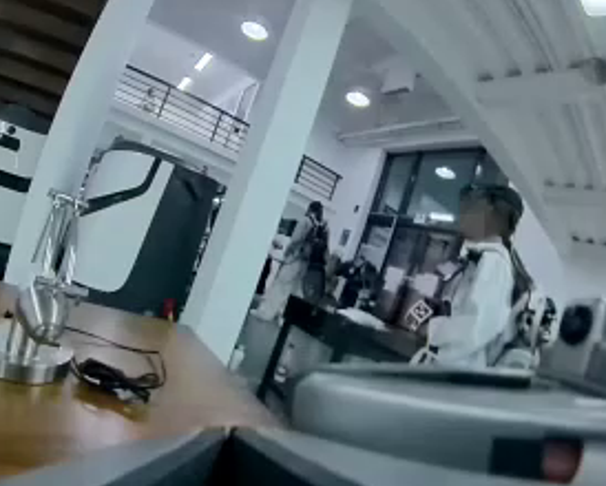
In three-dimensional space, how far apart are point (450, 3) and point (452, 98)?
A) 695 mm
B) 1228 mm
A)
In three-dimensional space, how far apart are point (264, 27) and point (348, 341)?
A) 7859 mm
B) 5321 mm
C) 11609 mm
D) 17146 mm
B)
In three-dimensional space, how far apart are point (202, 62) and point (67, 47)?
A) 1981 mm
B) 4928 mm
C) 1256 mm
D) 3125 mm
B)
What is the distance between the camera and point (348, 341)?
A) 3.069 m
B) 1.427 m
B)
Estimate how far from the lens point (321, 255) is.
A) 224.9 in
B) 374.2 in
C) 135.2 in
C)
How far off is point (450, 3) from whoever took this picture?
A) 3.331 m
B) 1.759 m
B)
